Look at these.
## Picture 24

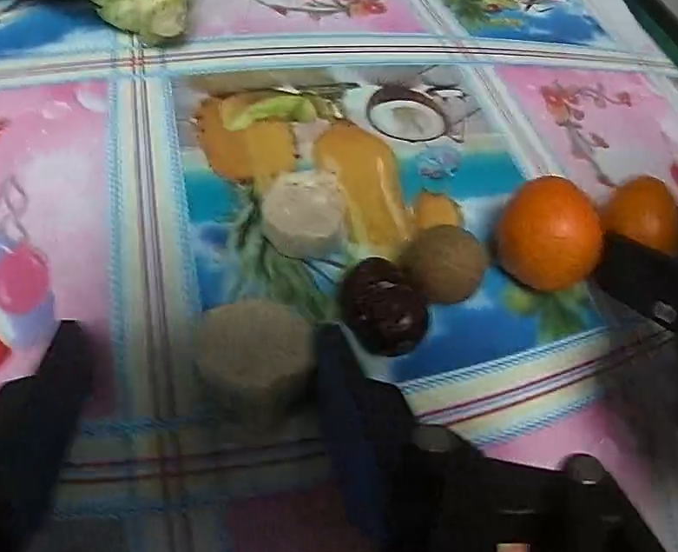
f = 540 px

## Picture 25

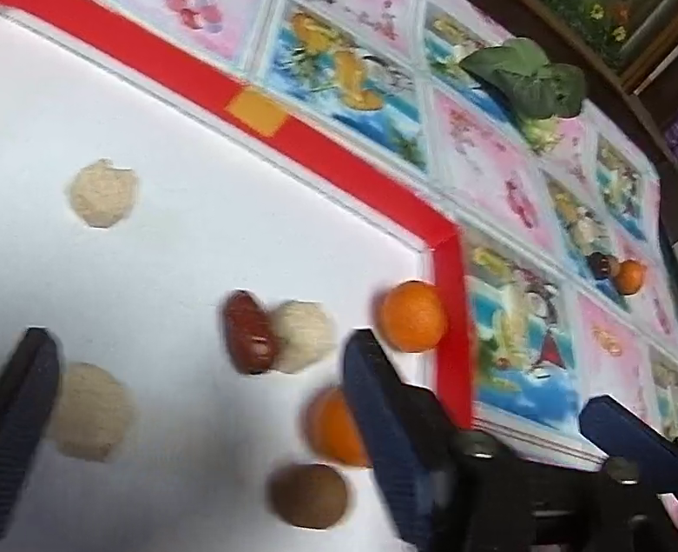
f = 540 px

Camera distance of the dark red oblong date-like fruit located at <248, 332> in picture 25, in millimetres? The estimated depth of the dark red oblong date-like fruit located at <248, 332> in picture 25 from the camera is 172 mm.
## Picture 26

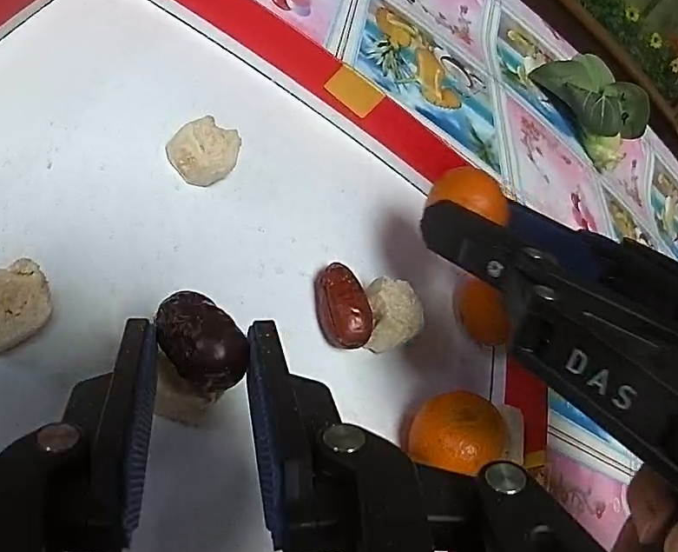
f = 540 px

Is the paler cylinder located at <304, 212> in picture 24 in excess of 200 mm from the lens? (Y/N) N
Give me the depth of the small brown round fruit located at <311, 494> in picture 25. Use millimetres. The z-distance from the camera to the small brown round fruit located at <311, 494> in picture 25 is 156 mm.
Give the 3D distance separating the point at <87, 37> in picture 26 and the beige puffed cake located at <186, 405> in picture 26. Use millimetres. The estimated distance from the beige puffed cake located at <186, 405> in picture 26 to the point at <87, 37> in picture 26 is 137 mm.
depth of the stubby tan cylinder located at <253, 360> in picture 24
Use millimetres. The stubby tan cylinder located at <253, 360> in picture 24 appears at a camera distance of 108 mm.
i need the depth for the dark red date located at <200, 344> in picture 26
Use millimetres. The picture puts the dark red date located at <200, 344> in picture 26 at a depth of 113 mm.
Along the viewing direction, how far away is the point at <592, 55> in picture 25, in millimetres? From the lens, the point at <592, 55> in picture 25 is about 1262 mm away.
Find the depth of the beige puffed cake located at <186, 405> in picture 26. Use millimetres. The distance between the lens and the beige puffed cake located at <186, 405> in picture 26 is 133 mm.
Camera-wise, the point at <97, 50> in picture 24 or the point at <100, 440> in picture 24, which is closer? Of the point at <97, 50> in picture 24 and the point at <100, 440> in picture 24, the shallower in depth is the point at <100, 440> in picture 24.
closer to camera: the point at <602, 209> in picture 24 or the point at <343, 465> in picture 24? Between the point at <602, 209> in picture 24 and the point at <343, 465> in picture 24, the one closer to the camera is the point at <343, 465> in picture 24.
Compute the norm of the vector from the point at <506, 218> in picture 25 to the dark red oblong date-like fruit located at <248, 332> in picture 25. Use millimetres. Between the point at <506, 218> in picture 25 and the dark red oblong date-like fruit located at <248, 332> in picture 25, the distance is 257 mm.
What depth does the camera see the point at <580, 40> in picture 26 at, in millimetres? The point at <580, 40> in picture 26 appears at a camera distance of 1150 mm.
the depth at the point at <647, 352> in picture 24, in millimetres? Relative to the camera, the point at <647, 352> in picture 24 sits at a depth of 151 mm.
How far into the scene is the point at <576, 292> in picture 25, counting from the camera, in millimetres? The estimated depth of the point at <576, 292> in picture 25 from the camera is 389 mm.
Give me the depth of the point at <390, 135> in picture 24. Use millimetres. Relative to the camera, the point at <390, 135> in picture 24 sits at a depth of 176 mm.
